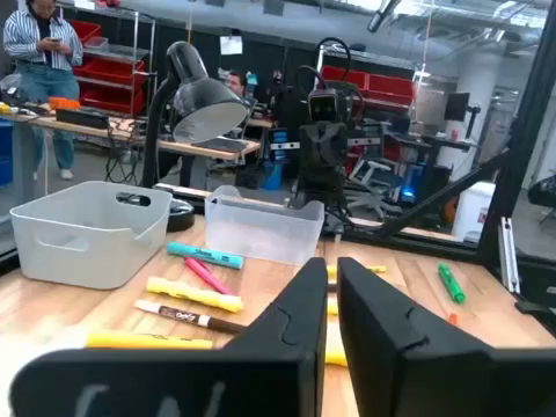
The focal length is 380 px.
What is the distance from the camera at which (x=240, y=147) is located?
7.157 ft

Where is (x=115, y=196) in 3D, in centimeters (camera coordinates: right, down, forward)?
(-26.2, -2.0, 62.1)

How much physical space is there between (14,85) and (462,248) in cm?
272.0

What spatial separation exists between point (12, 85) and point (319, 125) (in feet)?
8.37

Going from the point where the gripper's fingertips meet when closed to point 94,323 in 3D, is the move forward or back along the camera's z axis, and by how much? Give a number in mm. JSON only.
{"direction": "forward", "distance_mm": 291}

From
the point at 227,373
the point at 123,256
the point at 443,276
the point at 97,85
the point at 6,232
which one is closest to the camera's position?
the point at 227,373

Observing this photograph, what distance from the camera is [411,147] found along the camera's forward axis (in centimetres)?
400.6

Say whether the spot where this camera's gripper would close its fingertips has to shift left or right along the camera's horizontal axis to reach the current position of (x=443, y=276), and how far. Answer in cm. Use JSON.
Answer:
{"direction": "right", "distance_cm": 27.1}

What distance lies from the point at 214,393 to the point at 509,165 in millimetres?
789

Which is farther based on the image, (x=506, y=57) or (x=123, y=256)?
(x=506, y=57)

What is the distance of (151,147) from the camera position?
0.69 m

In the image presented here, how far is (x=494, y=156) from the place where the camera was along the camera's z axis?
68.7 centimetres

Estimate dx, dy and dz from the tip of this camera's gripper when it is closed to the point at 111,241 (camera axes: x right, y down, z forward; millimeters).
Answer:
(-208, 18, 335)

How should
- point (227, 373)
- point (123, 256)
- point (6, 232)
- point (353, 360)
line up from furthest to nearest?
point (6, 232)
point (123, 256)
point (353, 360)
point (227, 373)

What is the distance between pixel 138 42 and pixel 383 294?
16.941ft

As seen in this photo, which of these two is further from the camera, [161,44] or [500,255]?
[161,44]

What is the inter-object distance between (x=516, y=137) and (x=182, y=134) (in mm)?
601

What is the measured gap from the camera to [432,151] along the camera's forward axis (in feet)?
12.79

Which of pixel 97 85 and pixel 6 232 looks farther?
pixel 97 85

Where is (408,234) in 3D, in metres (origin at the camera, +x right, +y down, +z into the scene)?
(0.281, 0.056, 0.792)

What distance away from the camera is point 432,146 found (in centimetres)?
384.8

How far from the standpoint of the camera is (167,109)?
670 millimetres

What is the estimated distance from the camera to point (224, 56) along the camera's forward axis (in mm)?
4551

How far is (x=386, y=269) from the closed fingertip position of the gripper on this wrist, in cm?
57.3

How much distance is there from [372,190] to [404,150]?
60.1 centimetres

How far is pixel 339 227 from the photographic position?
2.484 feet

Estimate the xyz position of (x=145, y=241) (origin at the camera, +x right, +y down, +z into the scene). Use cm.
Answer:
(-17.7, 4.4, 51.2)
